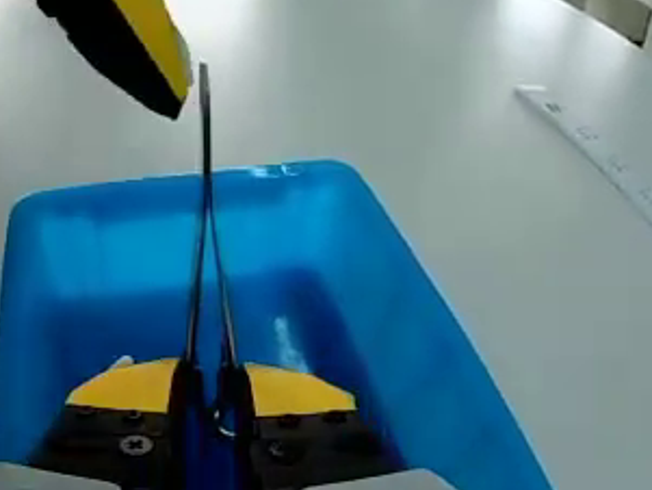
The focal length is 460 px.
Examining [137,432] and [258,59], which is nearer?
[137,432]

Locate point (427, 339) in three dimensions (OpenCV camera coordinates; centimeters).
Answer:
(3.1, 2.9, 13.4)

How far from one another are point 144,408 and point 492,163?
0.876 ft

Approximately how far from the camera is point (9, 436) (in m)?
0.080

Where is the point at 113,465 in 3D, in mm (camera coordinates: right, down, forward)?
(-31, 38, 63)

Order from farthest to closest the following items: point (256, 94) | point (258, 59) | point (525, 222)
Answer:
1. point (258, 59)
2. point (256, 94)
3. point (525, 222)

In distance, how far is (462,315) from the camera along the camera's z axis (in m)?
0.198

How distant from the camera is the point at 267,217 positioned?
16.9cm

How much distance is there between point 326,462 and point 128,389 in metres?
0.048

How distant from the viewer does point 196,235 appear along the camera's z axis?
159 mm

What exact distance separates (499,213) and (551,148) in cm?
11.6

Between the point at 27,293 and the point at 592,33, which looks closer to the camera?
the point at 27,293

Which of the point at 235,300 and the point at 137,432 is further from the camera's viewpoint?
the point at 235,300

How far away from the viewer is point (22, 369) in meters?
0.095

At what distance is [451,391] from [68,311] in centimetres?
13.3

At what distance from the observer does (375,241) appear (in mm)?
154

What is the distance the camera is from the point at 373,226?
0.509 feet

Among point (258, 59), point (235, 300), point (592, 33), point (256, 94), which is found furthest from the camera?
point (592, 33)

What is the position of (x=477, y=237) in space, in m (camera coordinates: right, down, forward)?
(0.081, -0.001, 0.236)

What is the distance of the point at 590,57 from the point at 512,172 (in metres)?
0.430

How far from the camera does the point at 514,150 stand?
0.309m

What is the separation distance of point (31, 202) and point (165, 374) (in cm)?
7.3

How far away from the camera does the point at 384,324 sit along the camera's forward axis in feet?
0.502
